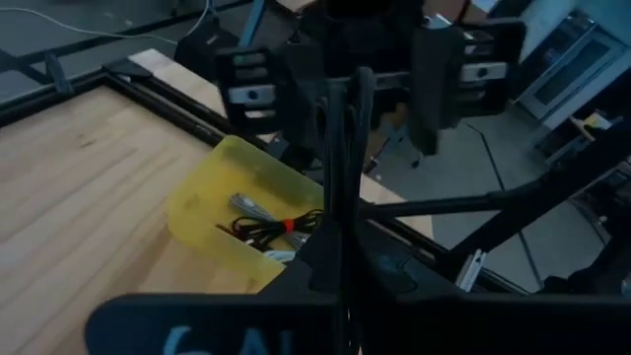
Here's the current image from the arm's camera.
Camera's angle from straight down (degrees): 53
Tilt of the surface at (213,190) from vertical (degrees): 89
